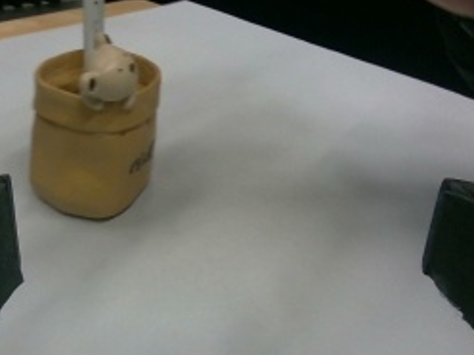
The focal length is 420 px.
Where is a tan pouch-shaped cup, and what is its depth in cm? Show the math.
Pixel: (92, 144)
Endpoints: (34, 130), (154, 140)
Size in the image = √((154 - 34)² + (140 - 130)²) = 120 px
Actual size ≈ 6.8 cm
Depth = focal length × actual size / size in the image = 420 × 6.8 / 120 = 23.8 cm
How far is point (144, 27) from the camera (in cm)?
54.8
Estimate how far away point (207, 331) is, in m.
0.20
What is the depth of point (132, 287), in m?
0.22
